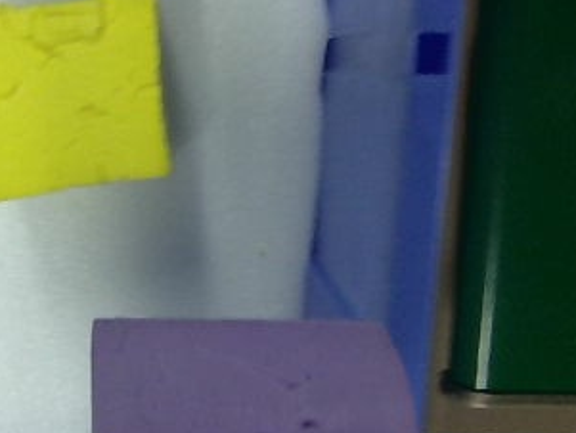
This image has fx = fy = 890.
Looking through the camera, the point at (54, 14) is about 28.6 cm away.
Looking through the camera, the point at (569, 345) is about 33.4 cm away.
Looking through the camera, the point at (272, 399) is about 14.5 cm away.
Looking through the camera, the point at (347, 416) is about 14.3 cm away.
Looking through the camera, the point at (517, 146) is about 32.0 cm away.
Looking through the camera, the point at (224, 8) is about 31.7 cm away.
The depth at the point at (531, 25) is 31.5 cm.
